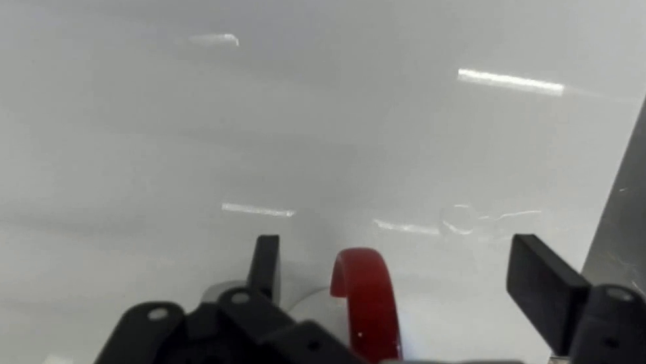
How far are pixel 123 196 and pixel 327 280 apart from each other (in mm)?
111

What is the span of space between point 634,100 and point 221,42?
0.627ft

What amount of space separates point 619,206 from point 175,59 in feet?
1.326

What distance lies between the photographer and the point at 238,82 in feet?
0.716

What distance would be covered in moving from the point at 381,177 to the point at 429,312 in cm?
8.1

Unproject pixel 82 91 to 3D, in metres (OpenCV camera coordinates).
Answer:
(-0.109, -0.041, 0.216)

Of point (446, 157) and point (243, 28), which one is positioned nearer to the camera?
point (243, 28)

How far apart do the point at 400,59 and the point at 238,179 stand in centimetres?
9.3

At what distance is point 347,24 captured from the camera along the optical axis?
8.41 inches

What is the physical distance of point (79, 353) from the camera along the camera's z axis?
25.9cm

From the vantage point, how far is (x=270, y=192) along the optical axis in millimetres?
235

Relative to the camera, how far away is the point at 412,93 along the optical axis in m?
0.224

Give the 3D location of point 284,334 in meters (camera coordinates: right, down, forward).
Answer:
(-0.008, 0.031, 0.096)

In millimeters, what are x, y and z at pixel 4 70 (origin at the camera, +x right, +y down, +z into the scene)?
(-142, -49, 212)

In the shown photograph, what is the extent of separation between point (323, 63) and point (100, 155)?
0.113 m

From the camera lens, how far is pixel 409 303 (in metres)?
0.257

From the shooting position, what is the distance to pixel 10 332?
25.3 centimetres

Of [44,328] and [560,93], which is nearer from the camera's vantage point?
[560,93]

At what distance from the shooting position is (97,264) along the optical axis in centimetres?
24.3

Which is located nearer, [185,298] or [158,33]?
[158,33]

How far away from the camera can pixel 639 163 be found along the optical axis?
0.425 m
